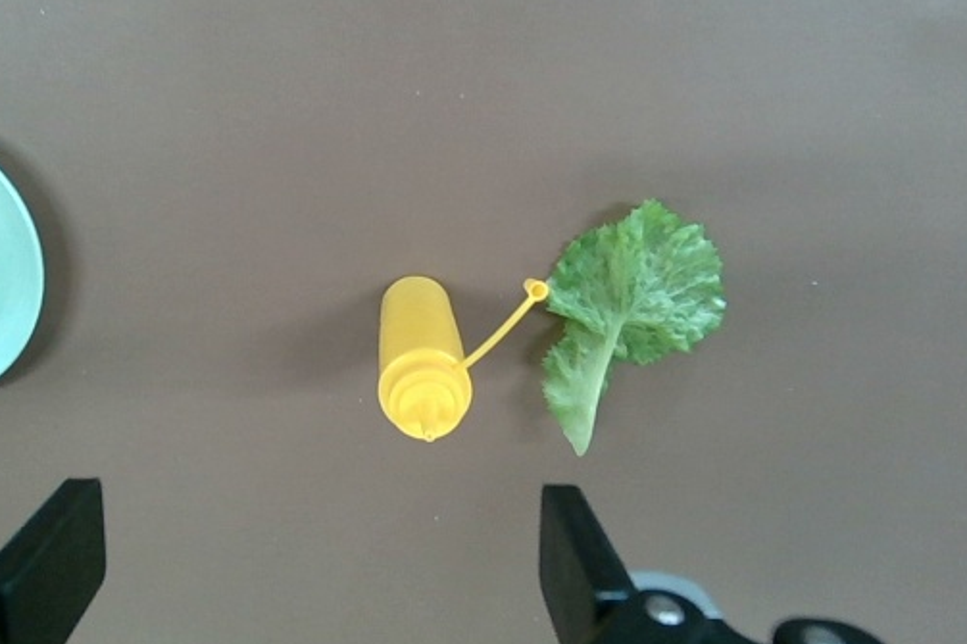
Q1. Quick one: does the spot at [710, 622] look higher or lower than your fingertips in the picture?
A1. Lower

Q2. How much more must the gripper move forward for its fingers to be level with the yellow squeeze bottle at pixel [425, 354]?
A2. 0.211 metres

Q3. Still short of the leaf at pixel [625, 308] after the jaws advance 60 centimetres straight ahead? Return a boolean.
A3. False

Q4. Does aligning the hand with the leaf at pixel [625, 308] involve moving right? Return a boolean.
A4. True

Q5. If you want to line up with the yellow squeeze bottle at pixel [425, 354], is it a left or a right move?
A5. Right

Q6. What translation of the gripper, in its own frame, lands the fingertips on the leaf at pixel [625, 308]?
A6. Right by 0.178 metres; down by 0.030 metres; forward by 0.324 metres

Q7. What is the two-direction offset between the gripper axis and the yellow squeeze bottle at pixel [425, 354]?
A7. Right by 0.037 metres; down by 0.028 metres

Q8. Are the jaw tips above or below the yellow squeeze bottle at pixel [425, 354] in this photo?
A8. Below

